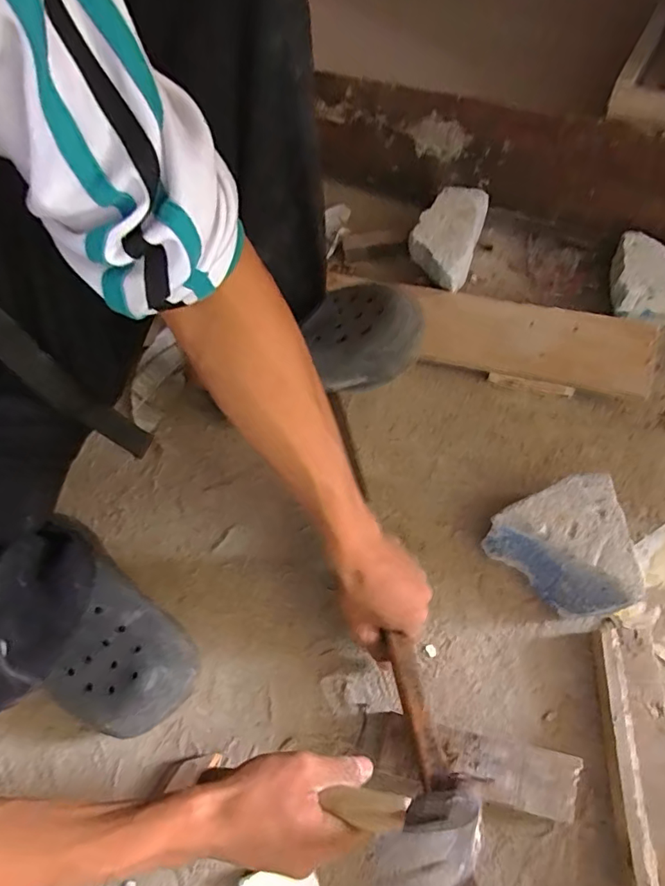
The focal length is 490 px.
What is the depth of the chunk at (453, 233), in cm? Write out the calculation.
Endpoints: (467, 187), (436, 287)
Actual size ~ 13.9 cm
Apparent size = sqrt((467 - 436)**2 + (287 - 187)**2) = 105 px
Depth = focal length * actual size / apparent size = 490 * 13.9 / 105 = 64.9 cm
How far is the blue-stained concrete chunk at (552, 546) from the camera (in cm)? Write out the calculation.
Endpoints: (558, 481), (608, 617)
Actual size ~ 14.6 cm
Apparent size = sqrt((608 - 558)**2 + (617 - 481)**2) = 145 px
Depth = focal length * actual size / apparent size = 490 * 14.6 / 145 = 49.3 cm
